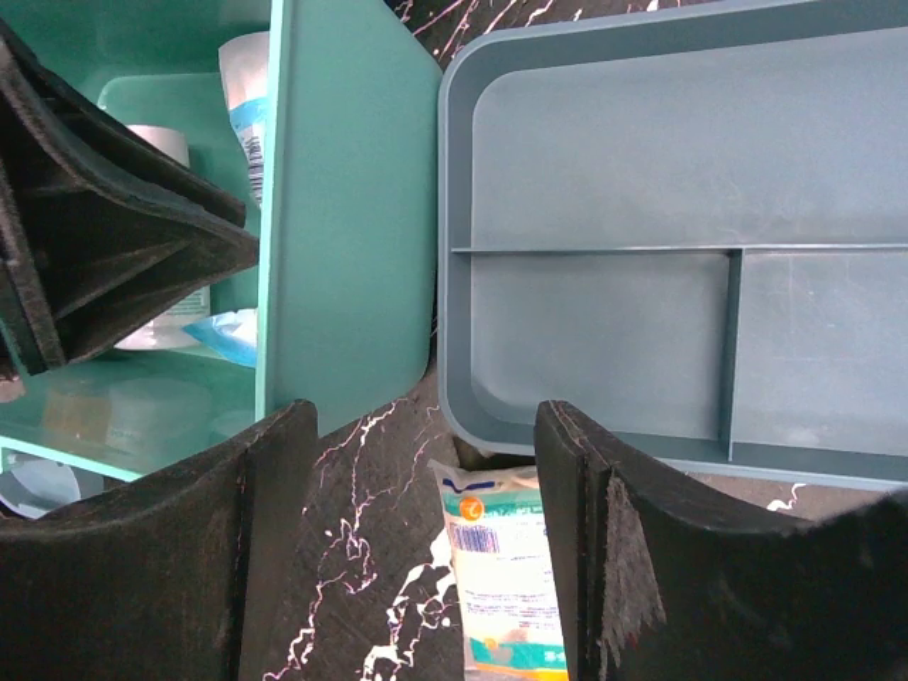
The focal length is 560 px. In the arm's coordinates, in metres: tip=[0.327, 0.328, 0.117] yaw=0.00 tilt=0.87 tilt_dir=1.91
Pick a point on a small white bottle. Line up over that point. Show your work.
Small white bottle: at (162, 334)
Where the gripper would land: (512, 369)
Gap right in the image ≈ -0.152 m
Gap up in the image ≈ 0.014 m
Image right, in the arm's axes = (cos(yaw), sin(yaw)) = (cos(0.00), sin(0.00)) = (1.000, 0.000)
Image up, in the arm's axes = (-sin(yaw), cos(yaw)) = (0.000, 1.000)
Move = gap right · image right + gap up · image up = -0.152 · (1.000, 0.000) + 0.014 · (0.000, 1.000) = (-0.152, 0.014) m
Target = tip + move = (0.327, 0.328) + (-0.152, 0.014) = (0.175, 0.342) m
Length of the move = √((-0.152)² + 0.014²) = 0.153 m
Lined up already (within 0.02 m)? 0.153 ≥ 0.02, so no
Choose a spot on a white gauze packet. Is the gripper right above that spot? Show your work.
White gauze packet: at (493, 507)
Where the gripper would land: (512, 369)
Gap right in the image ≈ -0.001 m
Gap up in the image ≈ -0.052 m
Image right, in the arm's axes = (cos(yaw), sin(yaw)) = (cos(0.00), sin(0.00)) = (1.000, 0.000)
Image up, in the arm's axes = (-sin(yaw), cos(yaw)) = (0.000, 1.000)
Move = gap right · image right + gap up · image up = -0.001 · (1.000, 0.000) + (-0.052) · (0.000, 1.000) = (-0.001, -0.052) m
Target = tip + move = (0.327, 0.328) + (-0.001, -0.052) = (0.326, 0.276) m
Length of the move = √((-0.001)² + (-0.052)²) = 0.052 m
Lined up (within 0.02 m)? 0.052 ≥ 0.02, so no
